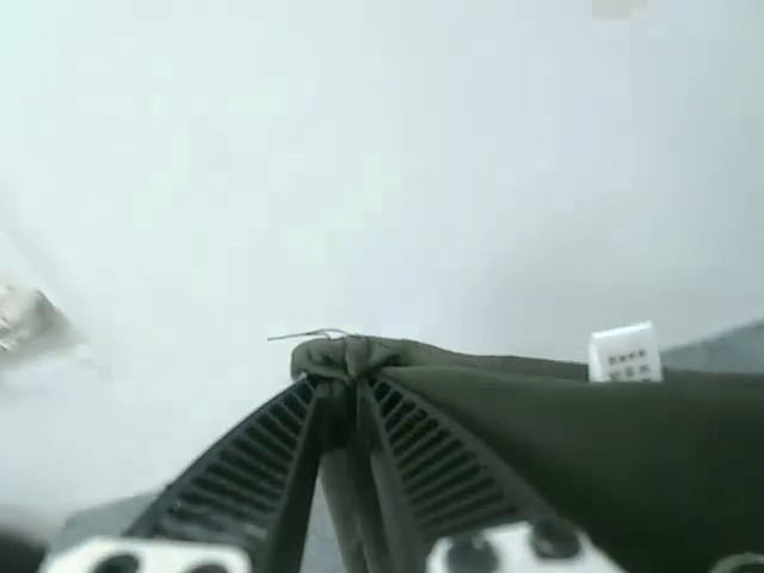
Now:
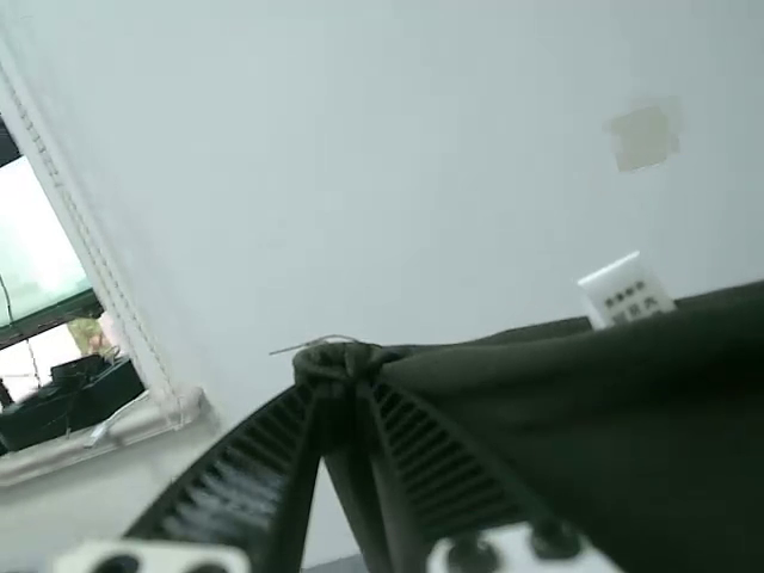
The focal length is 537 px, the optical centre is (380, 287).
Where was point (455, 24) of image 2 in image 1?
out of view
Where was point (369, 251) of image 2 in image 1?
[259, 108]
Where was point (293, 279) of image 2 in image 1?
[152, 144]
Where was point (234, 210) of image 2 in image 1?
[52, 35]
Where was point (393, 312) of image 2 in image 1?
[293, 193]
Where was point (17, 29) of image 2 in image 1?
out of view
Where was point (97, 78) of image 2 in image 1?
out of view
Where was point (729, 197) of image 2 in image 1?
[716, 63]
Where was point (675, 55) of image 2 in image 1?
out of view
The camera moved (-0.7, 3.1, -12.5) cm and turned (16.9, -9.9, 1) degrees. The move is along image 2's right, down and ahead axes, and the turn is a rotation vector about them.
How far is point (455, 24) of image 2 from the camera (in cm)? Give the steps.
Match in image 1: out of view, so can't triangulate
Depth by eye ≈ 53.4 cm
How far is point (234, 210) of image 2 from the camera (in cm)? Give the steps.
Match in image 1: (52, 35)
Lens distortion: small
Corrected for the turn = (52, 35) rotated by (-16.9, 9.9, -1) degrees = (186, 225)
Parallax in x = 186 - 234 = -48 px
Pixels from centre = 186 - 380 = -194 px
Depth = (focal length × move right - pixels from centre × move ahead) / parallax = (537 × (-0.7) - (-194) × (-12.5)) / (-48) = (-375.9 - 2425) / (-48) = -2800.9 / (-48) = 58.4 cm
